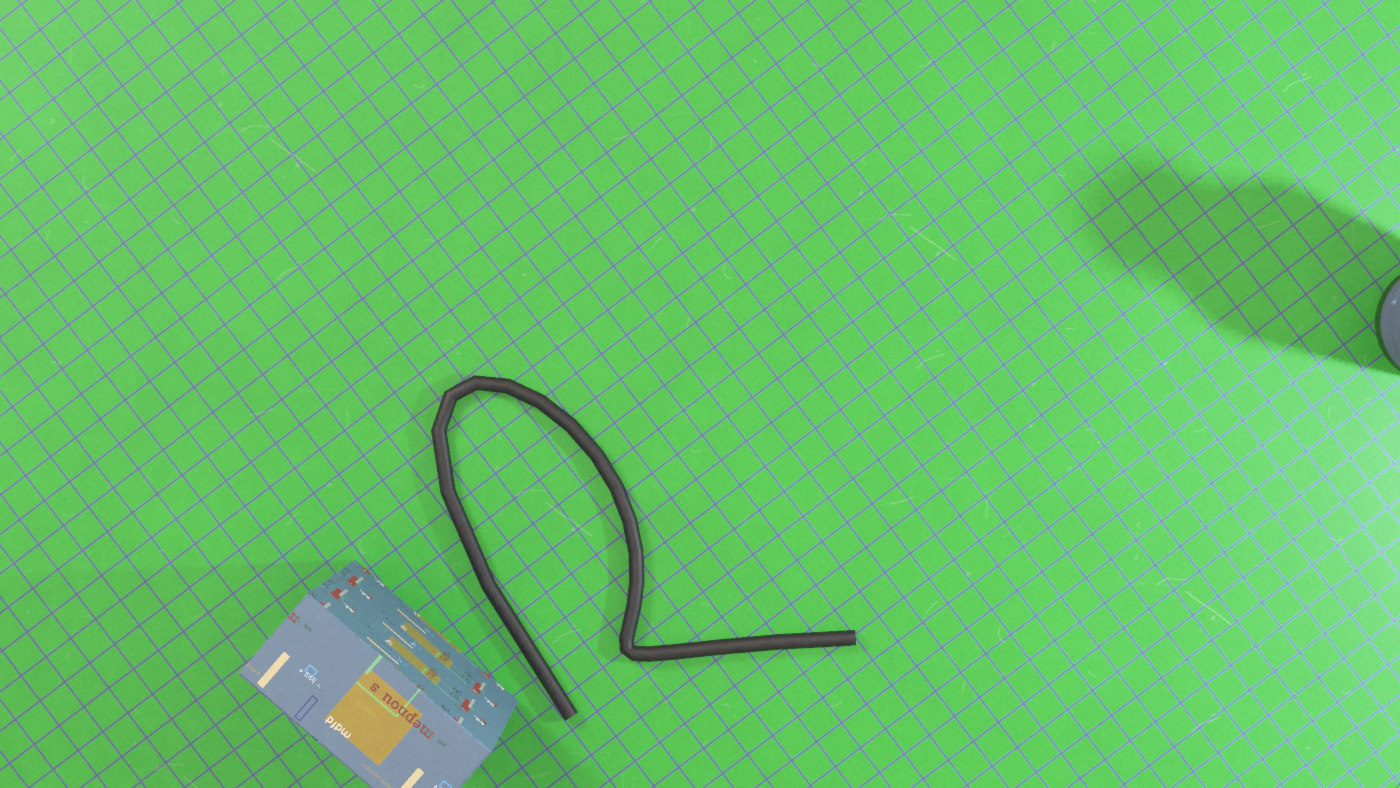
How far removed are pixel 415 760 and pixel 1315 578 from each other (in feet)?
1.318

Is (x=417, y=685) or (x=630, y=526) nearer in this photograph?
(x=417, y=685)

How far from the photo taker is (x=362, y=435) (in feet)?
5.369

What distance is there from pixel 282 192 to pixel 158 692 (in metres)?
0.212

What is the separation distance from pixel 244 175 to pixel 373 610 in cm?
20.3

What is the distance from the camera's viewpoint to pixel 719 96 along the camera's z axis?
5.352 ft

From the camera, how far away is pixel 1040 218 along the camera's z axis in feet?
5.353

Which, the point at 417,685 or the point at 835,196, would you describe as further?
the point at 835,196

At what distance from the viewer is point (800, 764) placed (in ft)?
5.376

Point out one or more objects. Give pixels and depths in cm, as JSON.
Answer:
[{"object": "box", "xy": [380, 686], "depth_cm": 145.8}]

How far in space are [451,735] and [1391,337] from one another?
16.45 inches

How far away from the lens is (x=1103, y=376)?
1633 mm

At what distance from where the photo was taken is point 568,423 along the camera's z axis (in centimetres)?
162.9

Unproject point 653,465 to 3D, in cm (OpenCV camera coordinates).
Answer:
(-1.9, 2.9, 163.6)

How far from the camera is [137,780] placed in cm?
164.1

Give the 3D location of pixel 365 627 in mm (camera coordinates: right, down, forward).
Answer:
(-125, 87, 1491)

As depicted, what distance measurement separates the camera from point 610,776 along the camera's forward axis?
1639 mm
